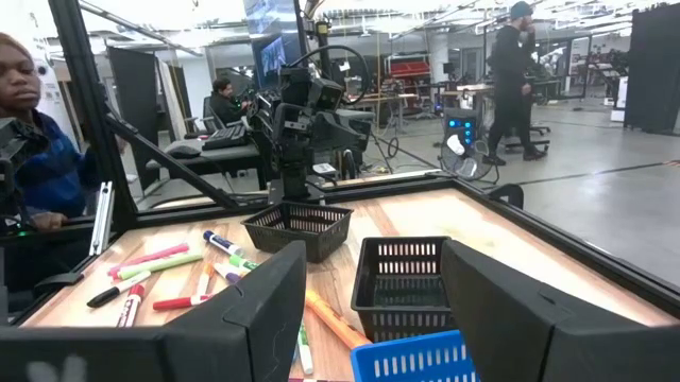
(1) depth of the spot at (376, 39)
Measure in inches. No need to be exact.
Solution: around 160 inches
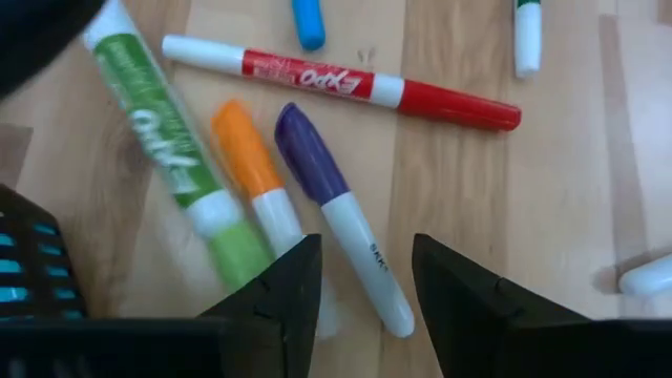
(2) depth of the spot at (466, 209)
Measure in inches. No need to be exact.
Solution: around 5 inches
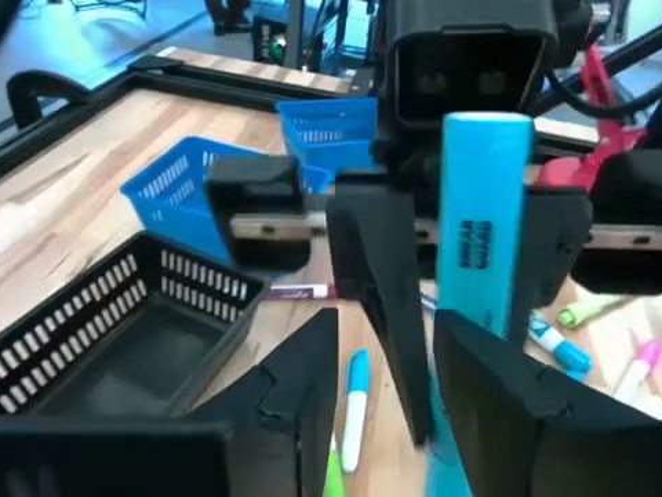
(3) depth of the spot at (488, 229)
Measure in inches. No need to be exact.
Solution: around 4 inches
